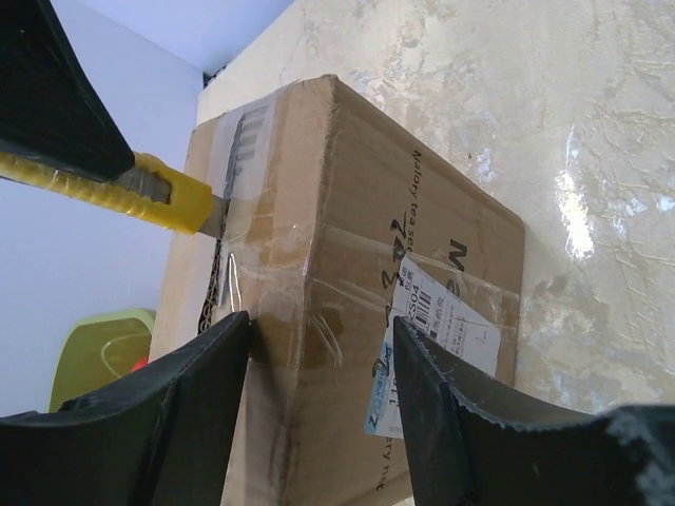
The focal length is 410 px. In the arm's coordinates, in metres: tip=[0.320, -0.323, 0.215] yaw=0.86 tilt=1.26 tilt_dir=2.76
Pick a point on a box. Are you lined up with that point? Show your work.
Box: pixel (339, 194)
Where the gripper would land, going straight down: (321, 324)
Gap right in the image ~ 0.015 m
Gap up in the image ~ 0.044 m
Image right, in the arm's axes = (cos(yaw), sin(yaw)) = (cos(0.86), sin(0.86)) = (0.652, 0.758)
Image up, in the arm's axes = (-sin(yaw), cos(yaw)) = (-0.758, 0.652)
Move = gap right * image right + gap up * image up = 0.015 * (0.652, 0.758) + 0.044 * (-0.758, 0.652) = (-0.024, 0.040) m
New position = tip + move = (0.320, -0.323) + (-0.024, 0.040) = (0.296, -0.283) m
Distance to move = sqrt((-0.024)**2 + 0.040**2) = 0.047 m
Lined up (within 0.02 m)? 0.047 >= 0.02, so no
